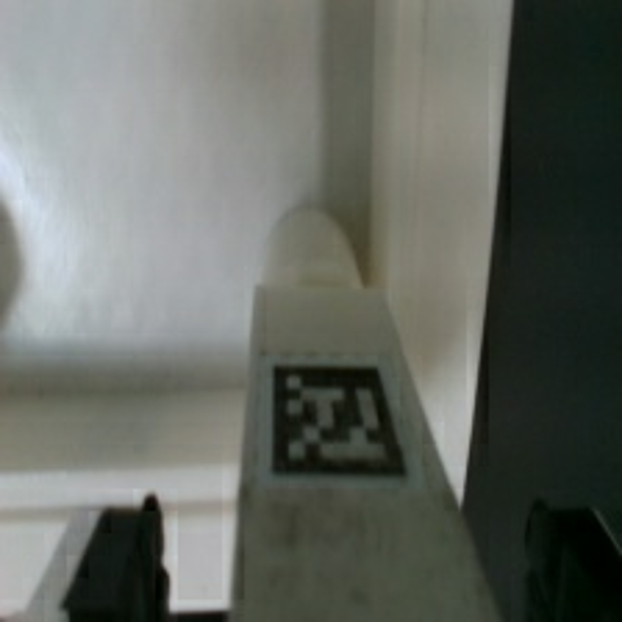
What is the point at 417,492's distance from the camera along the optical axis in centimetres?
6.6

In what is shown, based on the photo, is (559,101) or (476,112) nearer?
(476,112)

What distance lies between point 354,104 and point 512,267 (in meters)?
0.062

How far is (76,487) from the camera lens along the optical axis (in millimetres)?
119

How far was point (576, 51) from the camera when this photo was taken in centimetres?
13.1

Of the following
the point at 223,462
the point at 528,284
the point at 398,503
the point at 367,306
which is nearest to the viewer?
the point at 398,503

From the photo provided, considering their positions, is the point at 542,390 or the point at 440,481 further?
the point at 542,390

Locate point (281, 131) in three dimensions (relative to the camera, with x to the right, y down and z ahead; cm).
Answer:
(-1.0, -2.8, 12.5)

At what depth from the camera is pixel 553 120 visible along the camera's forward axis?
135 mm

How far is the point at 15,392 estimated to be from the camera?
0.446ft

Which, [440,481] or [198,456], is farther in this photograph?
[198,456]

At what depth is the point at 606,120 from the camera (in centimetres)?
13.7

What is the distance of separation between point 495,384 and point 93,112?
0.136 meters

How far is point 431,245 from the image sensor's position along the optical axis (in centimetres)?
10.9

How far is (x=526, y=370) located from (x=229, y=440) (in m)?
0.103

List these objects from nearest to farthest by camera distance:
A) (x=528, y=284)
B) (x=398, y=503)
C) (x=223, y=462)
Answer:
(x=398, y=503)
(x=223, y=462)
(x=528, y=284)

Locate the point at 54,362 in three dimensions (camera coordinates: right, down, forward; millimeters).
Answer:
(-81, 10, 136)

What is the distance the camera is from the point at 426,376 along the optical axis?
0.386 feet

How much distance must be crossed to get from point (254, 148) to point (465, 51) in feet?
0.191

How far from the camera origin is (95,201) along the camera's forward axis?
12.6 cm

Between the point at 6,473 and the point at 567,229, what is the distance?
17.2 cm

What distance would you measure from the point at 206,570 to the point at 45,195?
0.247 ft

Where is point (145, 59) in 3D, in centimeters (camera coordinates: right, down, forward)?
(-4.5, -3.7, 11.8)
